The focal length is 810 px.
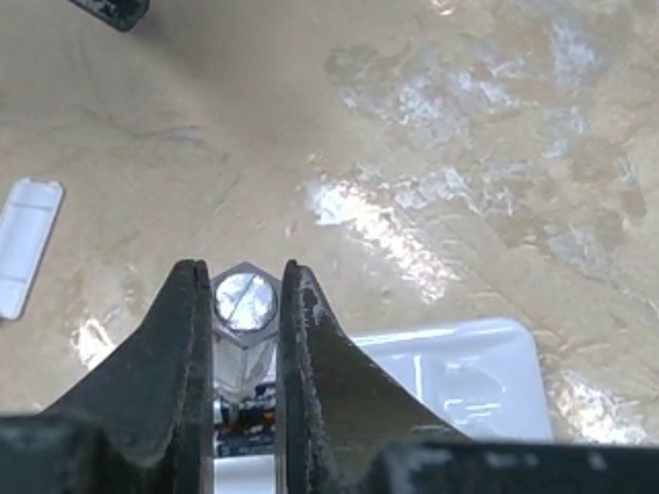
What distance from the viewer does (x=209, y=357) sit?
98mm

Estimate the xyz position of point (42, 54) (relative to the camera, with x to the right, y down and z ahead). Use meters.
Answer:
(-0.126, -0.085, 0.341)

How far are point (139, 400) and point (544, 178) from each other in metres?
0.22

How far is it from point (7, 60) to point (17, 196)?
0.236 ft

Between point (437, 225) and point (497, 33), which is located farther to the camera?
point (497, 33)

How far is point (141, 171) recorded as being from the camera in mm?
309

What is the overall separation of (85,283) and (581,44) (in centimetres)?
19.9

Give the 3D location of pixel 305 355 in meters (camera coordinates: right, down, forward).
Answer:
(-0.003, 0.013, 0.099)

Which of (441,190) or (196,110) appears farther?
(196,110)

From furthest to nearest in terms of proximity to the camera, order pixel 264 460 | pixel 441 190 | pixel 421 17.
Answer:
pixel 421 17 > pixel 441 190 > pixel 264 460

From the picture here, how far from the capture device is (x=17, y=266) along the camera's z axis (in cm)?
30.2

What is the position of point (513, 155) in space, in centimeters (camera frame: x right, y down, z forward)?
(6.2, -3.2, 28.1)

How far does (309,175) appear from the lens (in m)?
0.29

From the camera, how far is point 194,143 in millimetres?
309

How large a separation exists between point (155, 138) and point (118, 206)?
0.03 metres

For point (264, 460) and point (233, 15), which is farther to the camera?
point (233, 15)

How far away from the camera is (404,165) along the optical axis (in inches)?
11.33

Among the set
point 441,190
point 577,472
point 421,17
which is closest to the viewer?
point 577,472

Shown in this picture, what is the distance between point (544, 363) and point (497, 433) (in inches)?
1.01

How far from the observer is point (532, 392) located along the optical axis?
25.2 centimetres

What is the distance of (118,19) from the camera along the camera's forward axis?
0.756ft

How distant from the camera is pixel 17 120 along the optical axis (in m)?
0.33

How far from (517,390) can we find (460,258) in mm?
46
